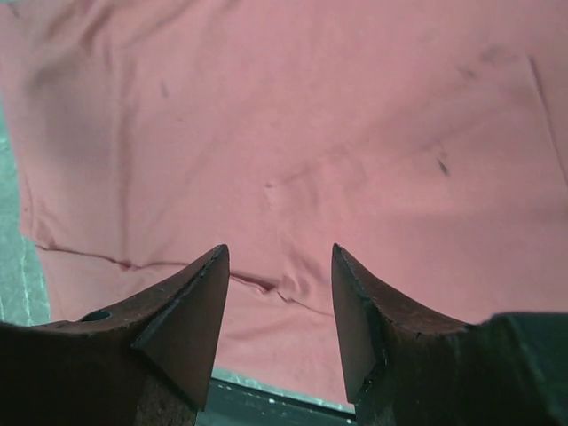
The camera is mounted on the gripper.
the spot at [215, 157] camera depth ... 11.8 inches.
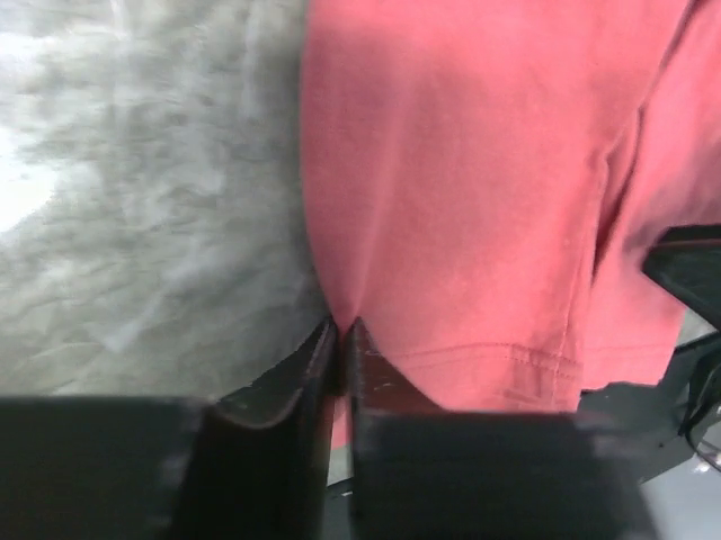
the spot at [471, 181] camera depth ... 6.0 inches.
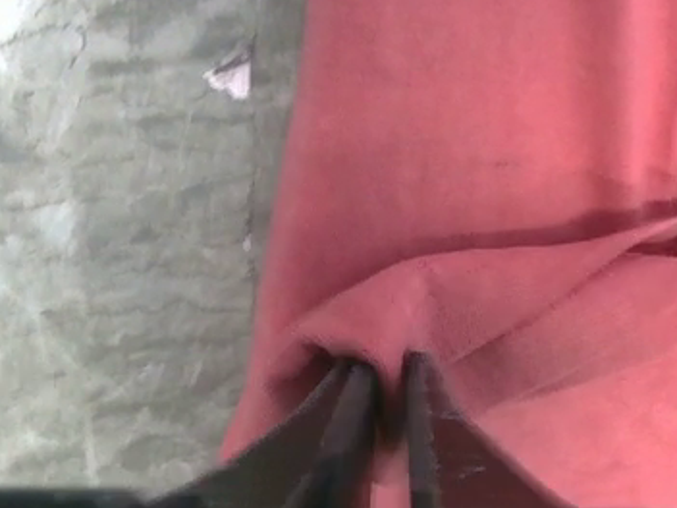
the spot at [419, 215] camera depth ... 7.2 inches.
